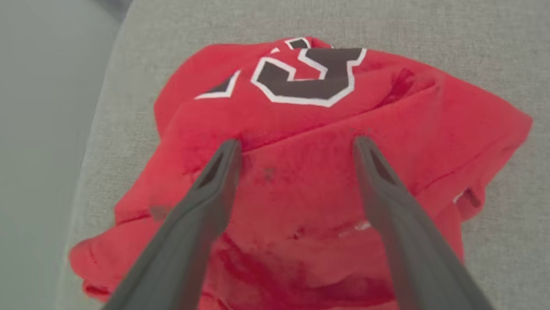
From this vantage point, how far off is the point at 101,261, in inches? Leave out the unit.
6.7
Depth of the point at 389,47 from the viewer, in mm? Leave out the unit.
192
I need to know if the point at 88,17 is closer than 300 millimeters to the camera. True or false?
false
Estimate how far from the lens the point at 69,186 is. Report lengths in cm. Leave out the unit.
50.2
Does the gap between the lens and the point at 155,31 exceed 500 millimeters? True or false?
false
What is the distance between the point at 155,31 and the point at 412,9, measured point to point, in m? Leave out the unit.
0.216
